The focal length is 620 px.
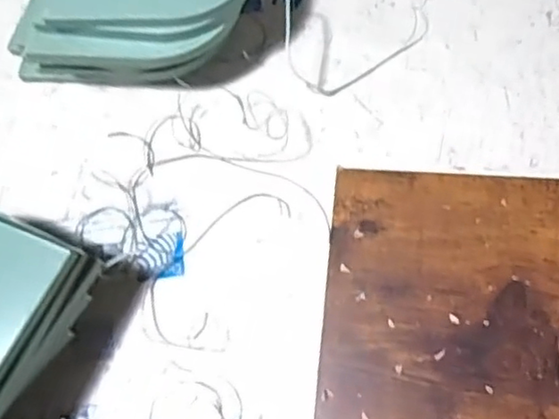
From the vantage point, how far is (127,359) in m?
0.540

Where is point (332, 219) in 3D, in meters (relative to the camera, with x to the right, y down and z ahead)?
(0.050, 0.009, 0.552)

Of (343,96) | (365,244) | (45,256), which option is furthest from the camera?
(343,96)

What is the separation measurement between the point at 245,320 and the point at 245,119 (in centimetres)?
18.8

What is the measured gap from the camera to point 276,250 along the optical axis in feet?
1.834

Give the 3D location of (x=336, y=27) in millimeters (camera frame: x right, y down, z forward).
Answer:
(61, -186, 625)

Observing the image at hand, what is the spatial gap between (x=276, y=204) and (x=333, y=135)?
0.086 m

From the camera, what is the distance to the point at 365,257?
21.11 inches

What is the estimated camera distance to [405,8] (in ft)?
2.049

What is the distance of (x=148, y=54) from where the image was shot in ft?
1.859

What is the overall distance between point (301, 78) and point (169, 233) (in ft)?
0.625

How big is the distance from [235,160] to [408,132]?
0.537ft

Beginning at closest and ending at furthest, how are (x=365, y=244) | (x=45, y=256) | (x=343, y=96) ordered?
(x=45, y=256), (x=365, y=244), (x=343, y=96)

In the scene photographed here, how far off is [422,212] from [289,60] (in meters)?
0.204

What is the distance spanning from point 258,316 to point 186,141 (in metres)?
0.178

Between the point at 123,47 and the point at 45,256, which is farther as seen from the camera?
the point at 123,47

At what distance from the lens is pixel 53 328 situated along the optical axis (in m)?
0.492

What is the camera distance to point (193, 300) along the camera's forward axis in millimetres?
553

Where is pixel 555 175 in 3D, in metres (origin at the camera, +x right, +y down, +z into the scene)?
(0.255, -0.031, 0.535)

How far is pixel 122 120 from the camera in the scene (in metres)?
0.619

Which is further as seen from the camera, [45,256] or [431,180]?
[431,180]

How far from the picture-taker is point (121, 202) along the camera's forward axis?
23.25 inches

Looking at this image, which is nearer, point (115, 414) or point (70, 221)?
point (115, 414)
